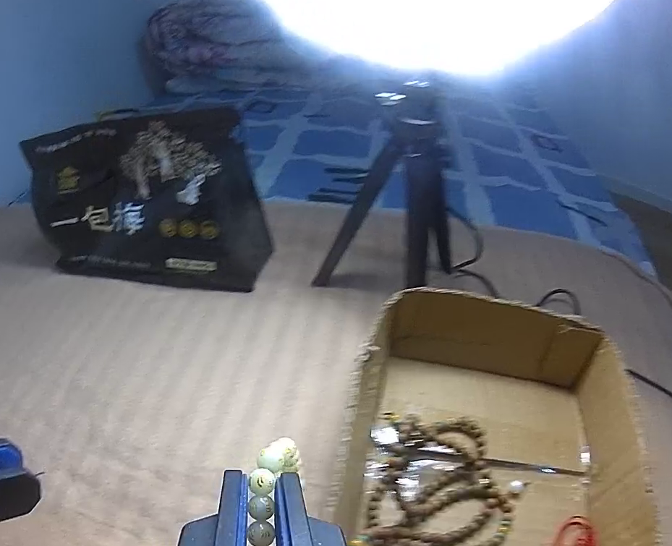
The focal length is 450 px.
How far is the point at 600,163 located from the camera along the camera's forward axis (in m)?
1.476

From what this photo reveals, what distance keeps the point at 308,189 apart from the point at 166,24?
689 mm

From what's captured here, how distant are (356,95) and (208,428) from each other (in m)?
0.872

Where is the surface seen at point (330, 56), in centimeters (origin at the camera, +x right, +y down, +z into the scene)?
(0.8, -51.4, 96.3)

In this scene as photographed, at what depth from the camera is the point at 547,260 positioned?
45.2cm

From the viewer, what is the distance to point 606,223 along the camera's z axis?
57.0 cm

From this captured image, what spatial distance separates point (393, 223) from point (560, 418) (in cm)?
27.3

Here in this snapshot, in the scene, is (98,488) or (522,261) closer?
(98,488)

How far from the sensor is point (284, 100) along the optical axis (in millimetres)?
924

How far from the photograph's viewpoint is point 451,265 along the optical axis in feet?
1.403

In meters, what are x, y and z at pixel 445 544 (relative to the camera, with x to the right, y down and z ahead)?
(0.069, 0.148, 0.213)

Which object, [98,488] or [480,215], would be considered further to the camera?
[480,215]

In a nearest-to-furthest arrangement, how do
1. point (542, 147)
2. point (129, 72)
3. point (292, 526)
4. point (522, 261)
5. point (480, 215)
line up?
1. point (292, 526)
2. point (522, 261)
3. point (480, 215)
4. point (542, 147)
5. point (129, 72)

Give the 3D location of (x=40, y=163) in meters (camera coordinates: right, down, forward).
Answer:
(-0.280, -0.124, 0.362)

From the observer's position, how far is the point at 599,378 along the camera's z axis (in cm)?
27.3

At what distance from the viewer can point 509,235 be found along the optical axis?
1.593 ft

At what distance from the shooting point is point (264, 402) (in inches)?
11.64

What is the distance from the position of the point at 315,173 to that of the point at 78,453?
478 mm

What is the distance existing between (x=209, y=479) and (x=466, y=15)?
0.322 m

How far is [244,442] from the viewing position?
0.269 m

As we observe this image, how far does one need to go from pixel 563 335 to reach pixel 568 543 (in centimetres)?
14.1

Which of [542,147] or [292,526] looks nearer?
[292,526]

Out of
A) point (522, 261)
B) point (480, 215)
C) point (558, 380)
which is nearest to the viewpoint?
point (558, 380)
